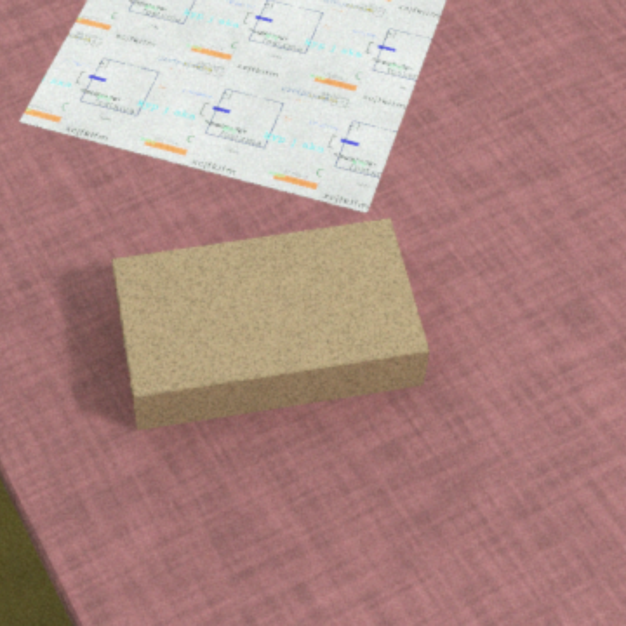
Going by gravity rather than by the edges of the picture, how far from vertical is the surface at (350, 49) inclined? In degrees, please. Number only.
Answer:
90
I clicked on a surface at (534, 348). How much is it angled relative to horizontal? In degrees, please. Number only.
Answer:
0
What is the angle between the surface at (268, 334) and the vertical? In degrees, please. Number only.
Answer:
90
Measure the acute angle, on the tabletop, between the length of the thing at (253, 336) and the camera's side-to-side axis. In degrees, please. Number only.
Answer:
12
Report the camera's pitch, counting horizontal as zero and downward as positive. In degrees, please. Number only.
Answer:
56
